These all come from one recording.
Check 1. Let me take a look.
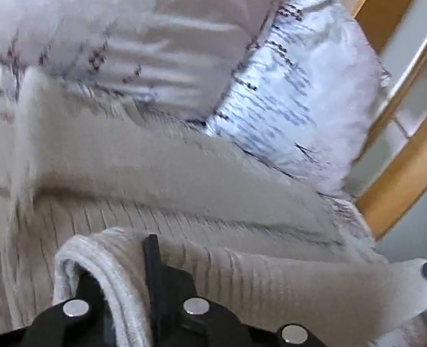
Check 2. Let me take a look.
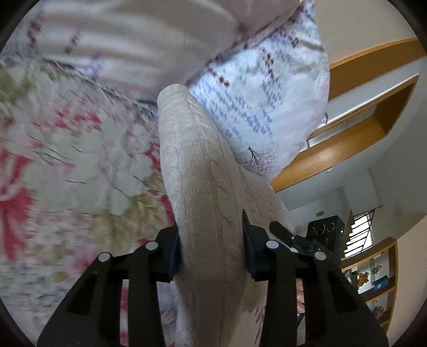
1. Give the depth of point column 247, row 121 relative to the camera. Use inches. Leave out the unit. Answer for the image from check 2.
10.2
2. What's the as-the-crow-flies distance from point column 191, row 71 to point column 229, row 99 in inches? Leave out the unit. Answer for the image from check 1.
4.0
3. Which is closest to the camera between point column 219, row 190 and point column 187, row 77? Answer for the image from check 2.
point column 219, row 190
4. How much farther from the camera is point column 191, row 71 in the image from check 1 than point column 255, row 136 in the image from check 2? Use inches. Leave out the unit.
5.6
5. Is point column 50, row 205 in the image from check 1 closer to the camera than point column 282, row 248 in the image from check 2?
nope
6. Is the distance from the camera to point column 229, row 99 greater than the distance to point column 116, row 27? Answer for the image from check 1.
yep
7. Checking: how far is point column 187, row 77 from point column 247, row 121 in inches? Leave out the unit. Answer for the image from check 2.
4.7
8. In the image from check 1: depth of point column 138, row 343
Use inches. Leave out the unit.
2.7
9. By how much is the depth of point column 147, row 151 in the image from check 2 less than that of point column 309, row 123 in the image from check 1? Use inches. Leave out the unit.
15.2
